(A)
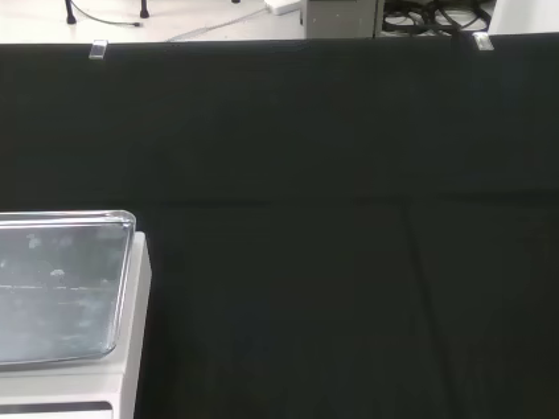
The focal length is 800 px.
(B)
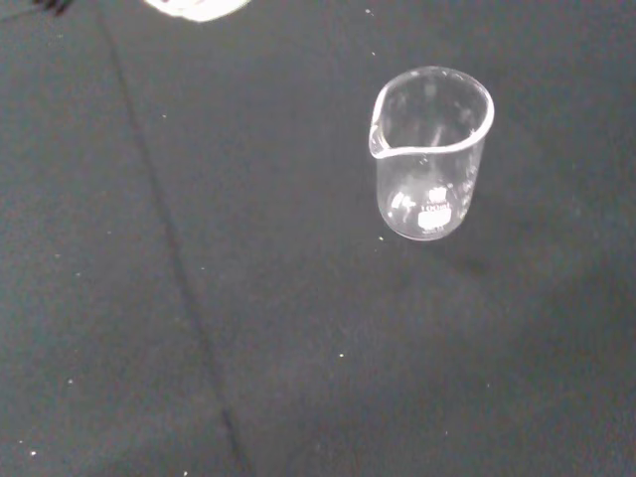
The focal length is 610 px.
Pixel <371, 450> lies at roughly 27 cm from the camera.
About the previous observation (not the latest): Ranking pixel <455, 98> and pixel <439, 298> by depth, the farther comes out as pixel <455, 98>.
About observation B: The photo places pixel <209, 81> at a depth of 41 cm.
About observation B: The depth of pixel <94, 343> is 31 cm.
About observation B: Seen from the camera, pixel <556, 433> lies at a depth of 27 cm.
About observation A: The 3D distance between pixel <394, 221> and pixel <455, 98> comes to 25 cm.
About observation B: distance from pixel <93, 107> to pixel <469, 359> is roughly 28 cm
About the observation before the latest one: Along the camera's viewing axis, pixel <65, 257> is 63 cm out.
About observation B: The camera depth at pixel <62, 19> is 45 cm.
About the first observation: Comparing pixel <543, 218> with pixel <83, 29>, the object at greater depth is pixel <83, 29>.
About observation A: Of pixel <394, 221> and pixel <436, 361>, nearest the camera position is pixel <436, 361>.
